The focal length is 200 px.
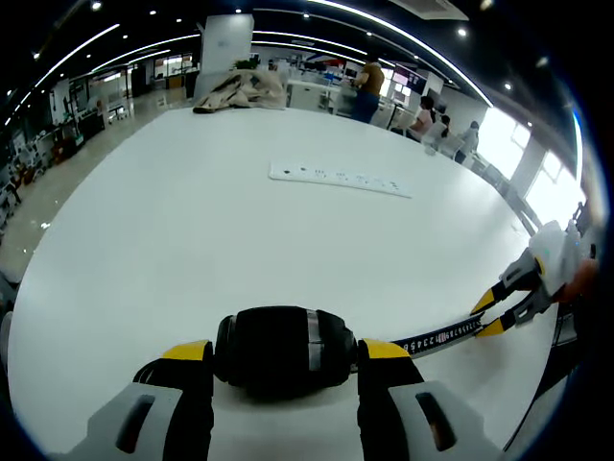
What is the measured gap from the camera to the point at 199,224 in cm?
23.2

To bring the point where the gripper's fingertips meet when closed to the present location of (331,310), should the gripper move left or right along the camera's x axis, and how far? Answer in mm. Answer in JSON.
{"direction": "right", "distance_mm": 32}

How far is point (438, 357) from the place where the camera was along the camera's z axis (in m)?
0.16

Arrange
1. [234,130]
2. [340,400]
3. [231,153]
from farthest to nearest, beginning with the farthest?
1. [234,130]
2. [231,153]
3. [340,400]

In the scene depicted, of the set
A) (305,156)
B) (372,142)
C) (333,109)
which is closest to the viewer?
(305,156)

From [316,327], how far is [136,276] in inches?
7.79

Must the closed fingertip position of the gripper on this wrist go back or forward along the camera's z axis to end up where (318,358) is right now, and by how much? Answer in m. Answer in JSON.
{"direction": "back", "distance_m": 0.035}

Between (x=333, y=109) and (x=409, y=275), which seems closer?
(x=409, y=275)

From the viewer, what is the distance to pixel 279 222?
255mm

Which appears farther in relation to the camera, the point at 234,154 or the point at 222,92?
the point at 222,92

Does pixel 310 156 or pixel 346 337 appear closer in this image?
pixel 346 337

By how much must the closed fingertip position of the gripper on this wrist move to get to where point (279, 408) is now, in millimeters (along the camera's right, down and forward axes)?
(-15, 72, 6)

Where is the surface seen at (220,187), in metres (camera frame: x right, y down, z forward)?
(-0.112, -0.083, 0.285)

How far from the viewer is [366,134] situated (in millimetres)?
636

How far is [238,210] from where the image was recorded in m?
0.26

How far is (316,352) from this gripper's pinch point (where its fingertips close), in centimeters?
3.6

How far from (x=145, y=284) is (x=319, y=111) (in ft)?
10.64

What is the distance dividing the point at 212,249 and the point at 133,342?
133 millimetres

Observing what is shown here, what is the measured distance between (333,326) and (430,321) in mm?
181

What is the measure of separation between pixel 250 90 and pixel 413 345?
3.103 feet

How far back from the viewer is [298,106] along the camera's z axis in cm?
251.7

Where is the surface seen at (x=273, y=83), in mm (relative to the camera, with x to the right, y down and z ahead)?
(-96, -737, 726)

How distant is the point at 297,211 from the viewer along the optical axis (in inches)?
10.82

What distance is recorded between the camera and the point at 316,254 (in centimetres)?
23.1

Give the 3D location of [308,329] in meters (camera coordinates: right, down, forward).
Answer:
(0.006, 0.040, 0.087)

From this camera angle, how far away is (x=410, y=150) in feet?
2.17

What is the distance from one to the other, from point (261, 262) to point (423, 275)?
0.21m
